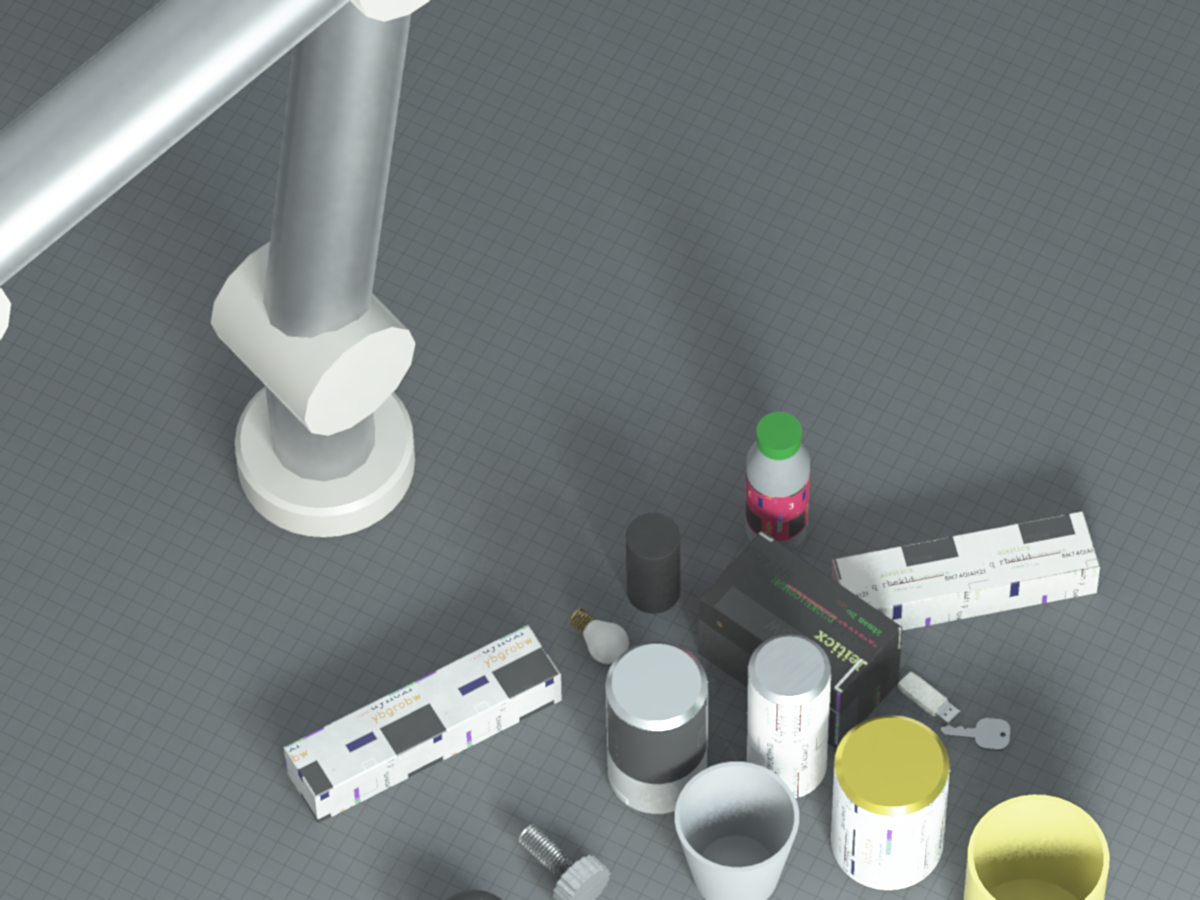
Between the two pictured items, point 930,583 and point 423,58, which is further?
point 423,58

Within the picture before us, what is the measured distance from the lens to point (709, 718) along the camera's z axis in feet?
12.068

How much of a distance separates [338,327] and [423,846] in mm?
348

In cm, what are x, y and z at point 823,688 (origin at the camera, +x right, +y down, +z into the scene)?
(14.4, 15.4, 353.9)

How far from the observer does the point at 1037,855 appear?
11.738 ft

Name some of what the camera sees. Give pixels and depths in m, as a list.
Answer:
- box (422, 723): 3.637 m
- can (889, 802): 3.518 m

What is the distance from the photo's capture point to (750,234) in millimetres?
3887

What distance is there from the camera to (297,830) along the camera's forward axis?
11.934 ft

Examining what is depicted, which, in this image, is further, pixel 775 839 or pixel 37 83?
pixel 37 83

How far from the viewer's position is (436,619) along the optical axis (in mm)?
3722

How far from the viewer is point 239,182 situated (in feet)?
12.851

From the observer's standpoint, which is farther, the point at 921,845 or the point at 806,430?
the point at 806,430

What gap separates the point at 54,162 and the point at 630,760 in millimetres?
597

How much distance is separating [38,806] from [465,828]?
0.285 m

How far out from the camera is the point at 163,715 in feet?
12.091

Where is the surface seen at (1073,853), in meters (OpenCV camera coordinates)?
(0.307, 0.261, 3.555)

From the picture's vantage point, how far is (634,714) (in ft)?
11.617

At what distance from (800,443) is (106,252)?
551 millimetres
